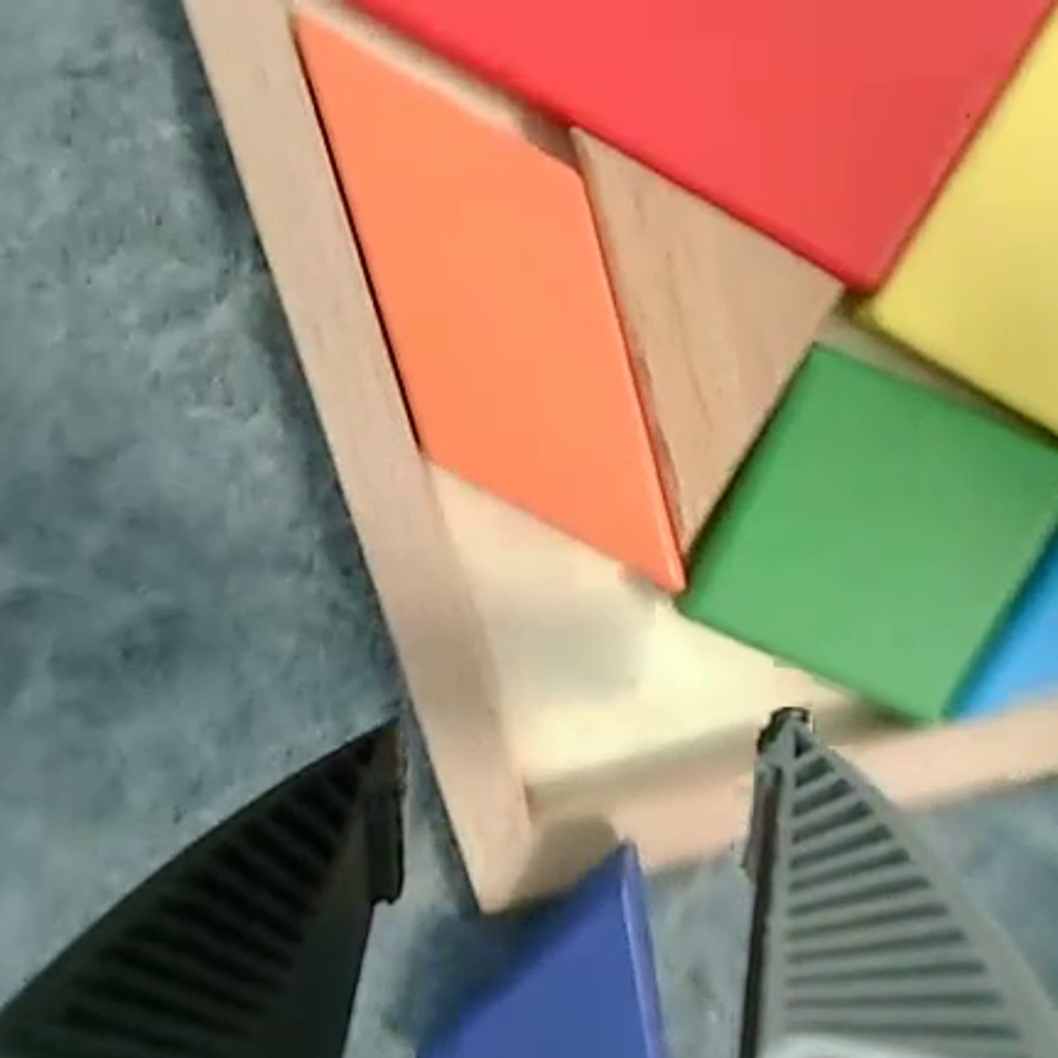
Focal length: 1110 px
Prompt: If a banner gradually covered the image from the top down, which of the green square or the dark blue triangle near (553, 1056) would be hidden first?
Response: the green square

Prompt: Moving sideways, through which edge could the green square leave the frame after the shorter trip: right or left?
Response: right

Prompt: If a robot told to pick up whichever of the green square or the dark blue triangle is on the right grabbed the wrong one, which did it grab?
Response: the dark blue triangle

